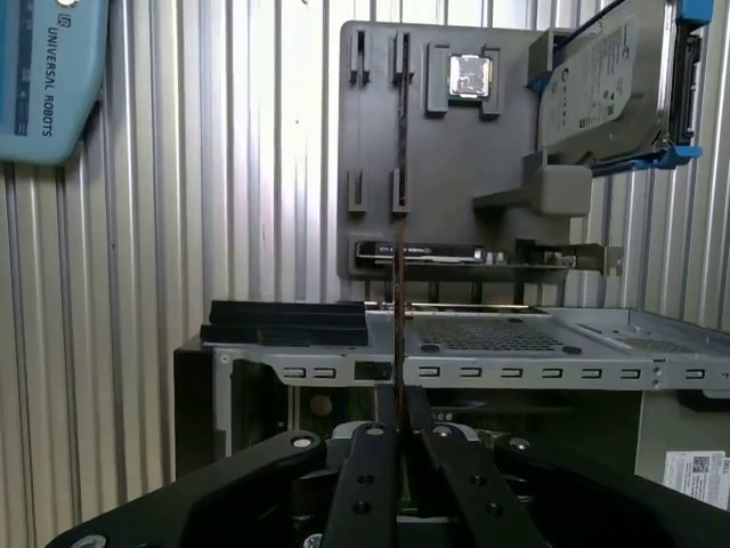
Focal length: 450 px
Operator: If a laser pointer held at the small square processor chip seen at column 470, row 78 put its dot on the silver hard drive, in which direction across the image was it shining, left or right?
Robot: Right
Operator: If this image were projected onto a thin screen and watched from behind the screen, would the silver hard drive appear to the left or right of the small square processor chip seen at column 470, row 78?
Robot: Left
